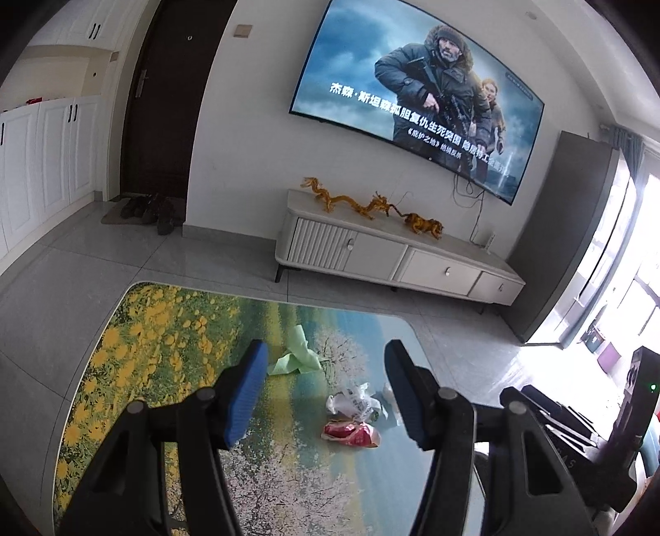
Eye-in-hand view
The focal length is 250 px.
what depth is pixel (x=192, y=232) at 137.2 centimetres
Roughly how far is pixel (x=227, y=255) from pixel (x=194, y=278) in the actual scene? 28.5 centimetres
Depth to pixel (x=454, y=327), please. 142.6 centimetres
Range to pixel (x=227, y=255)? 136.1 centimetres
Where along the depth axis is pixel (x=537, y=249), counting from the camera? 147.3 centimetres
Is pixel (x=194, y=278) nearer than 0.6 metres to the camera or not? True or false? false
